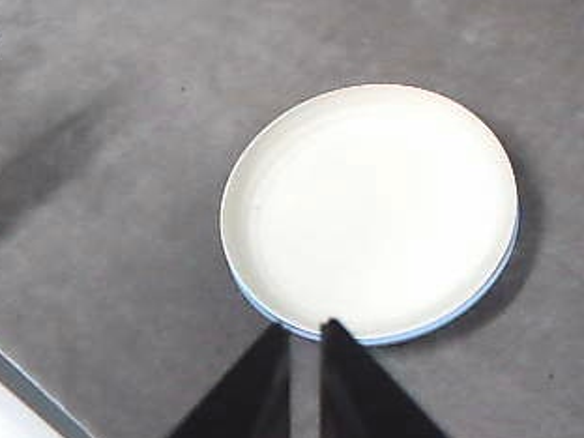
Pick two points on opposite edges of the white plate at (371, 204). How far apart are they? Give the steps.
Physical size ≈ 20.2 cm
Edge pixels: (221, 214), (517, 214)
Apparent size = 517 − 221 = 296 px
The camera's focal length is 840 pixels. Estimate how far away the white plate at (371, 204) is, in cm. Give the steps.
Distance from the camera = focal length × physical size ÷ apparent size = 840 × 20.2 ÷ 296 = 57.3 cm
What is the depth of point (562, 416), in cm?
47.5
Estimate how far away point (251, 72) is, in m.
0.720
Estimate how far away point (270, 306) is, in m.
0.541
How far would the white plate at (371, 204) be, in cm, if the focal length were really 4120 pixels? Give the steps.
Distance from the camera = focal length × physical size ÷ apparent size = 4120 × 20.2 ÷ 296 = 281.2 cm
